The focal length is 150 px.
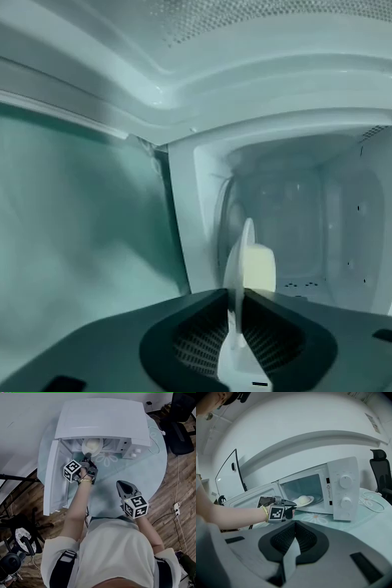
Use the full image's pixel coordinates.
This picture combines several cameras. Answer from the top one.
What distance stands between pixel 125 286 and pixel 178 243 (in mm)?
74

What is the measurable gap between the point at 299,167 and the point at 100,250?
353 millimetres

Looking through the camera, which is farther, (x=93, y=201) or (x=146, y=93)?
(x=93, y=201)

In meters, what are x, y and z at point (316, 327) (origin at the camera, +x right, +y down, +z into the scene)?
(0.041, 0.048, 0.031)

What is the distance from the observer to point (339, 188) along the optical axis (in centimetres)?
19.7

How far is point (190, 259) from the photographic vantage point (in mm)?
141

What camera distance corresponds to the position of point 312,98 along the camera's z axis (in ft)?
0.227

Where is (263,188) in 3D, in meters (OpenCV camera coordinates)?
(0.154, -0.019, 0.328)

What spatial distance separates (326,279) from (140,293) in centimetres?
38.3

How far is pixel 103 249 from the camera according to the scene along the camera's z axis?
101 mm

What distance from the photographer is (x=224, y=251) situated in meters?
0.149

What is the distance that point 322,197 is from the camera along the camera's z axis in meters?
0.263

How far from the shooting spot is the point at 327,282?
0.225m

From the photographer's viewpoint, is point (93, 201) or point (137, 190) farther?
point (137, 190)

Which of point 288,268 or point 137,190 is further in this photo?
point 288,268

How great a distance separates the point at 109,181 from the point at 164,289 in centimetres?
10.9

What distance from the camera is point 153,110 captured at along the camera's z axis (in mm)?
91
